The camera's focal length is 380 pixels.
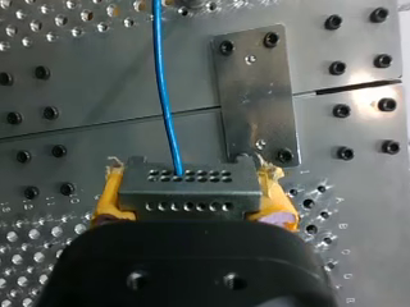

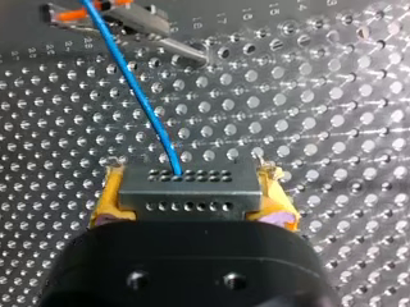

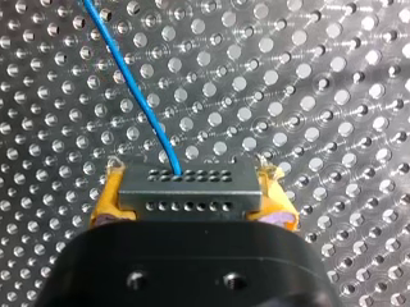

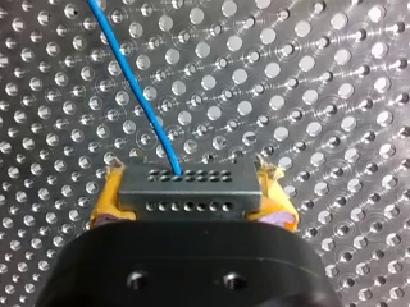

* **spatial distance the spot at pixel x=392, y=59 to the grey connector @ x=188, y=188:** 170 mm.
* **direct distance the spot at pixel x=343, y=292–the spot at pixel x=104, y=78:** 218 mm.
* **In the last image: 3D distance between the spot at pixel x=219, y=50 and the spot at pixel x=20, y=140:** 160 mm.
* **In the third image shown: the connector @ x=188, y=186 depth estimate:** 115 mm.
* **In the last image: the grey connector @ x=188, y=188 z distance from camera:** 114 mm.
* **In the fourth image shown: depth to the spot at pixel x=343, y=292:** 266 mm.
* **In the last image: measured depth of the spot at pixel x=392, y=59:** 225 mm.
